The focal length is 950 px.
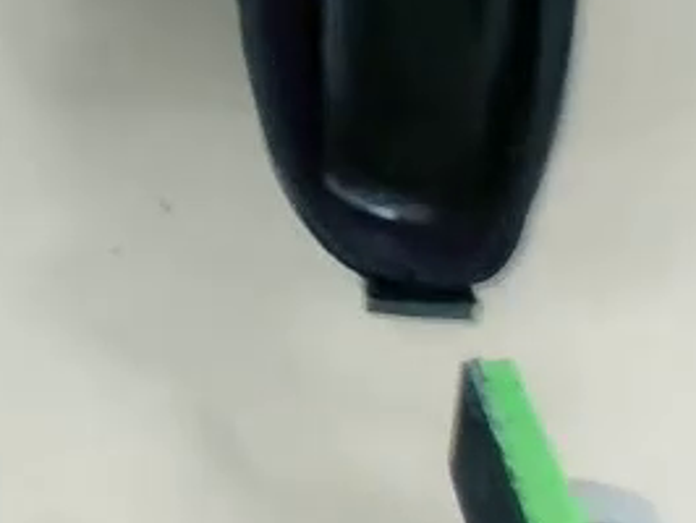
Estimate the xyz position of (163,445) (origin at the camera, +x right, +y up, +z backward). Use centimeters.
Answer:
(-7.1, -7.4, -36.6)

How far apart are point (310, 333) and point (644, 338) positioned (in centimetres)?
12.1

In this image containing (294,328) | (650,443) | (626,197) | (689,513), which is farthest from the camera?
(689,513)

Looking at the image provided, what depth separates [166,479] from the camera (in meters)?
0.38

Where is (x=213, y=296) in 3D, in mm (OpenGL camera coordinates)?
(-46, -12, -324)

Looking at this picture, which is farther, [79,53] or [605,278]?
[605,278]

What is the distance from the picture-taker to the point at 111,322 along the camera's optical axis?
331 millimetres

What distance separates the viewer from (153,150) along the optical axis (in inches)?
11.49

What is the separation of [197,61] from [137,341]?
0.368 feet

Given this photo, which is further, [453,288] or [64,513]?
[64,513]

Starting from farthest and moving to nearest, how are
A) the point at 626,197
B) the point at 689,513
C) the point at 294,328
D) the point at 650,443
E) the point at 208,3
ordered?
the point at 689,513
the point at 650,443
the point at 294,328
the point at 626,197
the point at 208,3

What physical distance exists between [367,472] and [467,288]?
7.28 inches

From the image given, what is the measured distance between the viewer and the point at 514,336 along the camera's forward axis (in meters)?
0.33

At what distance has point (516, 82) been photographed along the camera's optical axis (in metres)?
0.19

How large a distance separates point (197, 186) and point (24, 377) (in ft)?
0.37

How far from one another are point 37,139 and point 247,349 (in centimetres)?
10.5

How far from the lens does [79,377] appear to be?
1.138 feet

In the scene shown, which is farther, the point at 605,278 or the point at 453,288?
the point at 605,278

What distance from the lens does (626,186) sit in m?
0.30

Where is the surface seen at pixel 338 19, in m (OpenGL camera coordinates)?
(-0.001, 0.047, -0.182)

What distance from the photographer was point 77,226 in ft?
1.01

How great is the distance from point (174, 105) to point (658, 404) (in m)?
0.21

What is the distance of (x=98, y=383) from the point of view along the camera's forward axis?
1.143ft
